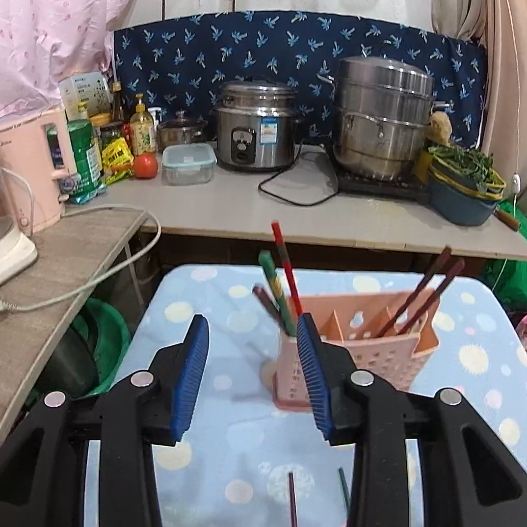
Prompt: Depth reading at the rice cooker? Report lengths in metres. Roughly is fine. Use a full sentence.
Response: Relative to the camera, the rice cooker sits at a depth of 0.79 m.

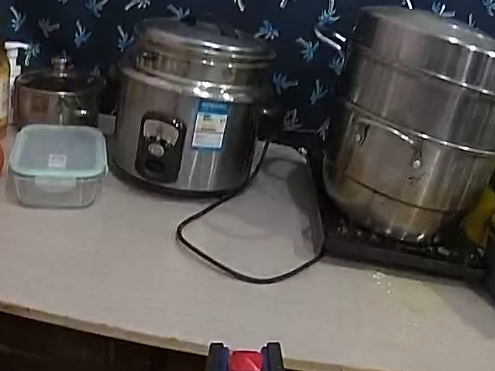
Prompt: Depth reading at the grey counter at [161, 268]? Report lengths in metres. Roughly is fine. Use a full sentence.
Response: Relative to the camera, the grey counter sits at a depth of 0.64 m.

